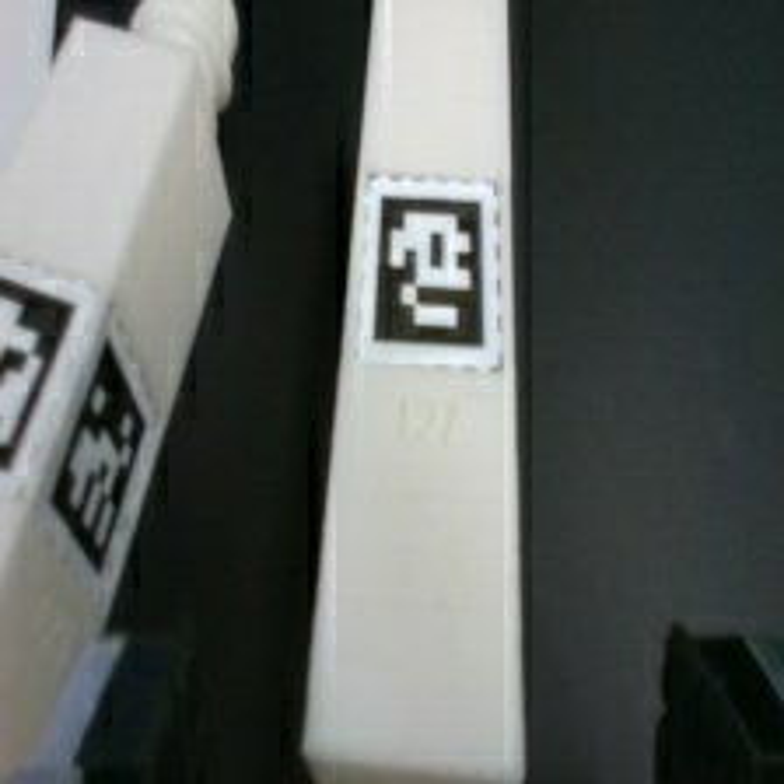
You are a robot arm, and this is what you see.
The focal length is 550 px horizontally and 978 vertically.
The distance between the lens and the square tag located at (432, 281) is 10 centimetres.
